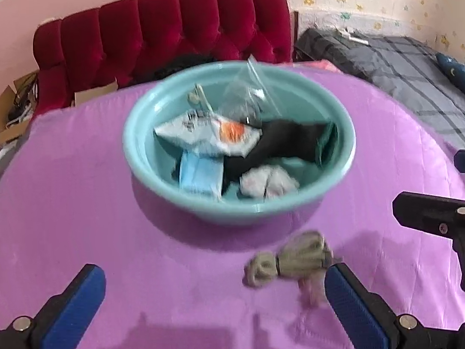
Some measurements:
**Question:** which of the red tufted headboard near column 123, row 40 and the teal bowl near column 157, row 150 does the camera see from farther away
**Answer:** The red tufted headboard, it's more distant.

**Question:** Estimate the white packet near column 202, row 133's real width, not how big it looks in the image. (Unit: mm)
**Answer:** Around 56 mm, I'd say.

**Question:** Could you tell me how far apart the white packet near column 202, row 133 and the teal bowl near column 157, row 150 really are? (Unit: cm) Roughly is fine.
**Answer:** My estimate is 6 cm.

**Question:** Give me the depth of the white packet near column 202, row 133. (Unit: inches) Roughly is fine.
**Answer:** I'd say 13 in.

